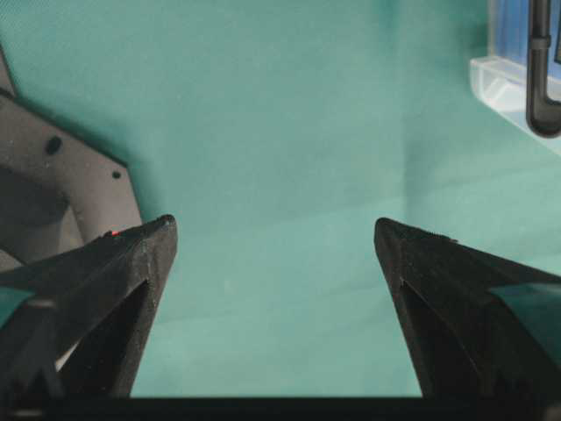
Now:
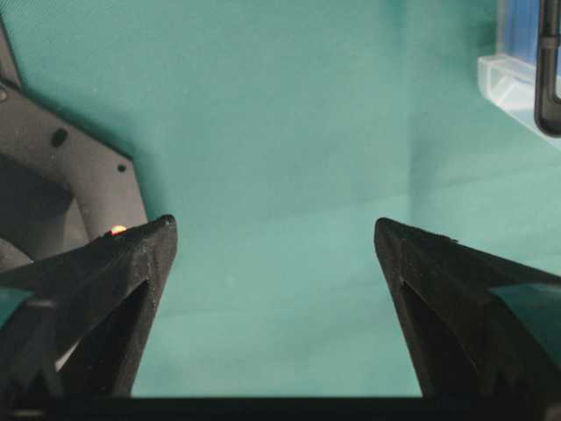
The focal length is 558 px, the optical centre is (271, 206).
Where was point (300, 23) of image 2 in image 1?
[292, 27]
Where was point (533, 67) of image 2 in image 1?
[524, 68]
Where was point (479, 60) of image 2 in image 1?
[472, 61]
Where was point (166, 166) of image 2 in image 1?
[160, 171]
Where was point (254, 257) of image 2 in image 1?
[251, 261]
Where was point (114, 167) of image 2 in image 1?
[109, 174]
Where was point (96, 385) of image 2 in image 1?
on the gripper
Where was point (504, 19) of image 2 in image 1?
[496, 20]
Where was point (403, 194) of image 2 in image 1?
[398, 196]
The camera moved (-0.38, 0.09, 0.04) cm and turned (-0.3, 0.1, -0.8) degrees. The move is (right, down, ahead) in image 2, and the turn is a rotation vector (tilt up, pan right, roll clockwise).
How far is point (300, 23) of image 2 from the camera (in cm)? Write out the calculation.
In image 1: (292, 27)
Lens distortion: small
With the camera's turn undone = (292, 27) rotated by (0.3, -0.1, 0.8) degrees = (294, 24)
Parallax in x = 294 - 300 = -6 px, too small to triangulate
Estimated depth ≈ 33.7 cm
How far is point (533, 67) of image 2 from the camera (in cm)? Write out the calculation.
In image 1: (524, 68)
Lens distortion: small
With the camera's turn undone = (524, 68) rotated by (0.3, -0.1, 0.8) degrees = (525, 69)
Parallax in x = 525 - 533 = -8 px, too small to triangulate
Estimated depth ≈ 32.2 cm
